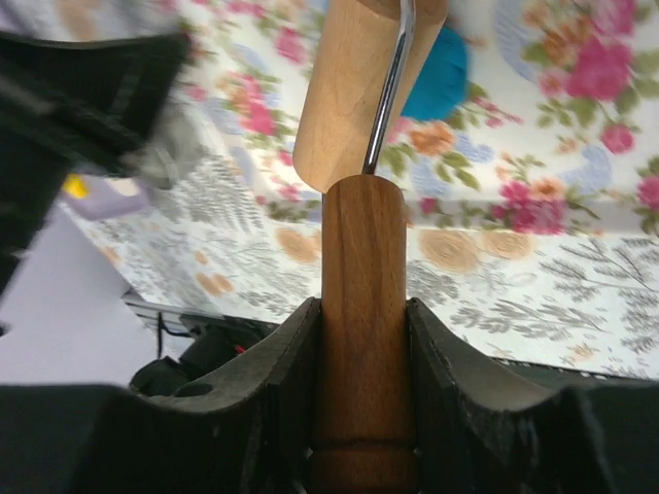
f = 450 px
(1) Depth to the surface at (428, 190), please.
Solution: That's 10.3 inches.
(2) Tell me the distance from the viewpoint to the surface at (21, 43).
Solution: That's 8.9 inches.
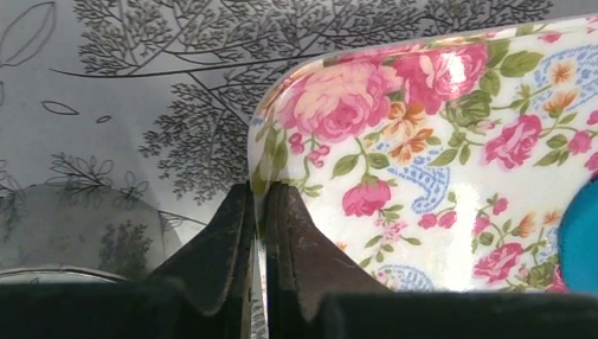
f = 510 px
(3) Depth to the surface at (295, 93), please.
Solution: That's 5.5 inches.
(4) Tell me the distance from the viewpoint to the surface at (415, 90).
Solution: That's 5.8 inches.
